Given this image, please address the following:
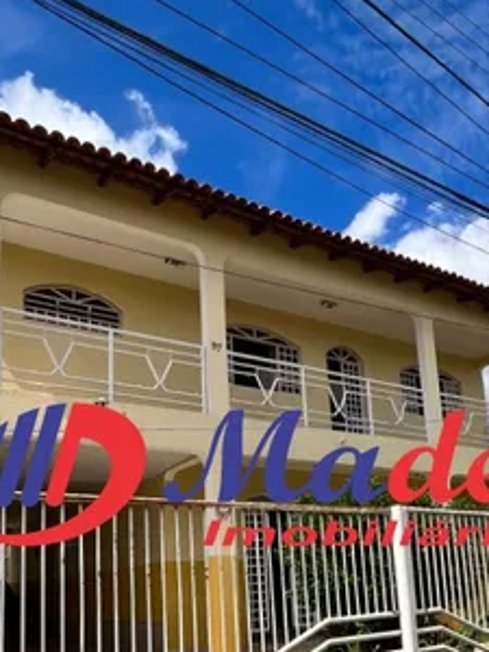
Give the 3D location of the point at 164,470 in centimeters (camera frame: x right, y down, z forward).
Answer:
(-121, 220, 948)

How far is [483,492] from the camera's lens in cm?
1001

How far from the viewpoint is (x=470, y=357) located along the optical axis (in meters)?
14.8

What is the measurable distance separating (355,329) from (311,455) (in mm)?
4397

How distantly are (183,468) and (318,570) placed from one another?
550 cm

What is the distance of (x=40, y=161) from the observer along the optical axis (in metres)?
9.05

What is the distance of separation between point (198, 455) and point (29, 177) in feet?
13.7

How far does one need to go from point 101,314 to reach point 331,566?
702 centimetres

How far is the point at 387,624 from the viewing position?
4525 millimetres

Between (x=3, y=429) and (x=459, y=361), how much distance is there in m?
10.8

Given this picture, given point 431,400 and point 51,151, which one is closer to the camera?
point 51,151

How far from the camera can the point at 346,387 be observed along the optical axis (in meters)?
12.4

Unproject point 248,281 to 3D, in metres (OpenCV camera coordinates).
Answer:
(0.08, -0.63, 10.97)

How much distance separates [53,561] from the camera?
302 inches

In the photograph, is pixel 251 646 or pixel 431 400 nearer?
pixel 251 646

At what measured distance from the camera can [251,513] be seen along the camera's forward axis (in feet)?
13.9

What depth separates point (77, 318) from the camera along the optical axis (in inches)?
404

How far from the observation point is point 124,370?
10034 mm

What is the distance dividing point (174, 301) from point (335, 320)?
3376 millimetres

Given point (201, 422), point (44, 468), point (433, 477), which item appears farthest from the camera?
point (433, 477)

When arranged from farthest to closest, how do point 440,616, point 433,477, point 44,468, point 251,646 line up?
point 433,477
point 44,468
point 440,616
point 251,646

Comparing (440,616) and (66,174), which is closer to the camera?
(440,616)

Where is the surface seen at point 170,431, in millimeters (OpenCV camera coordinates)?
(-970, 1418, 8401)
